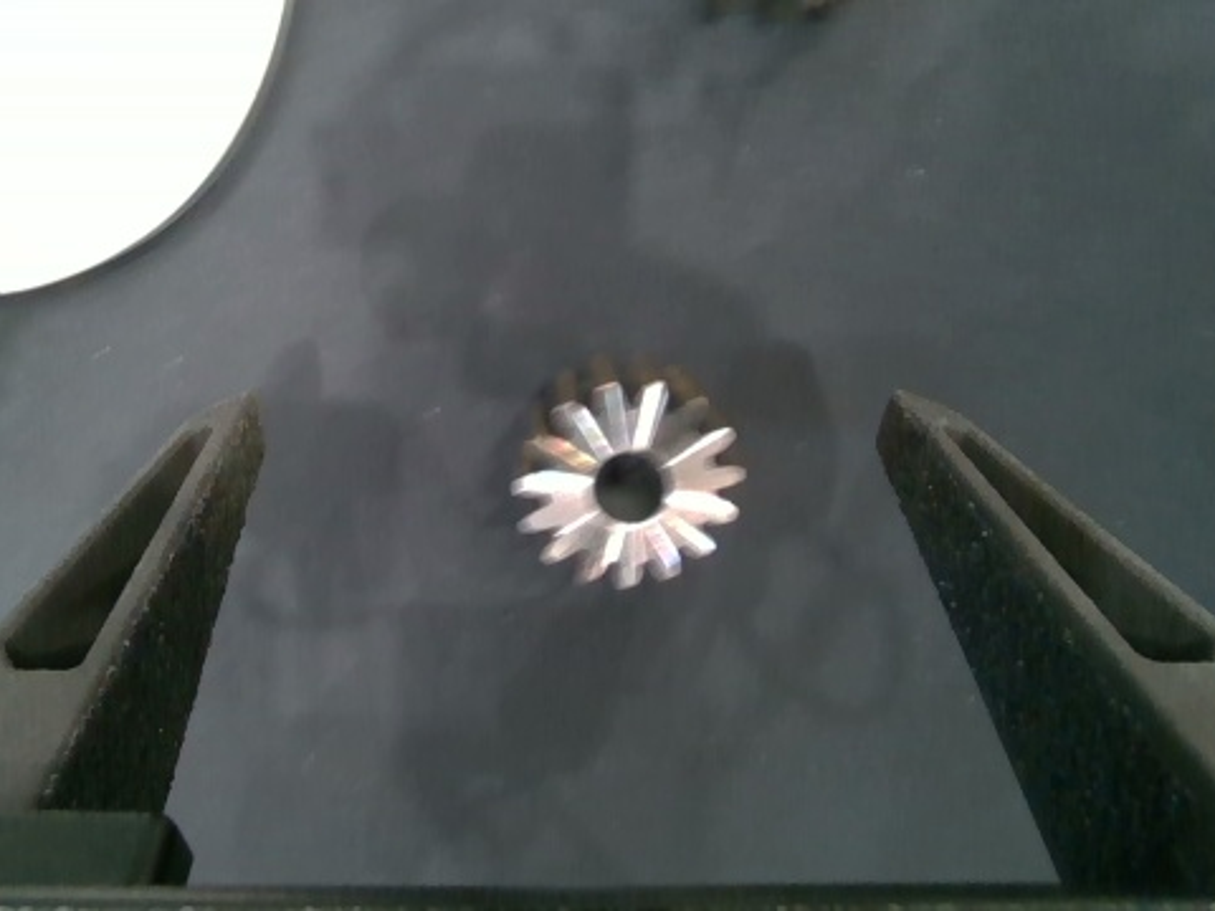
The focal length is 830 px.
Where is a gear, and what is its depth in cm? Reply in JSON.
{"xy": [626, 484], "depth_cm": 15.8}
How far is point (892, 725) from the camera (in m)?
0.20
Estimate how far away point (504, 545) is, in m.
0.19
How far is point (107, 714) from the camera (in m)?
0.08
